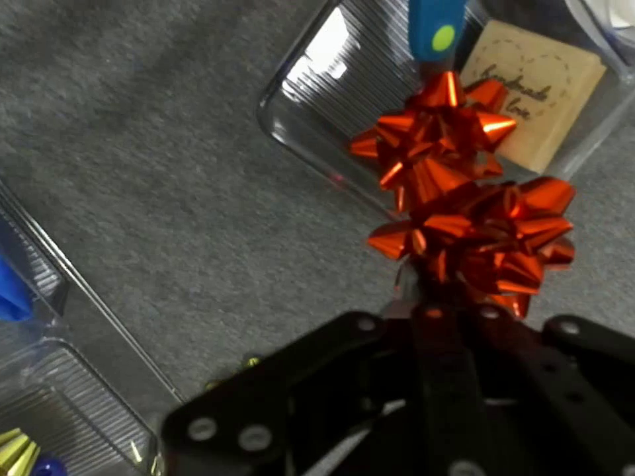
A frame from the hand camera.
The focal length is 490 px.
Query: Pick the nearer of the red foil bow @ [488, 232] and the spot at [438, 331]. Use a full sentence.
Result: Of the red foil bow @ [488, 232] and the spot at [438, 331], the camera is closer to the spot at [438, 331].
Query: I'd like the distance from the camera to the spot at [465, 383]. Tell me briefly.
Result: The scene depth at the spot at [465, 383] is 9.0 cm.
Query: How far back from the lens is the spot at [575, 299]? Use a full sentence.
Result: In camera coordinates, the spot at [575, 299] has a depth of 32.9 cm.
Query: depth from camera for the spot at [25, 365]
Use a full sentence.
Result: Looking through the camera, the spot at [25, 365] is about 22.7 cm away.
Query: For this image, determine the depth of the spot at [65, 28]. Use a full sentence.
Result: The camera sees the spot at [65, 28] at a depth of 19.1 cm.
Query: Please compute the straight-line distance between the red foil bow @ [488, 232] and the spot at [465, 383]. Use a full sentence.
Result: The distance from the red foil bow @ [488, 232] to the spot at [465, 383] is 7.1 cm.
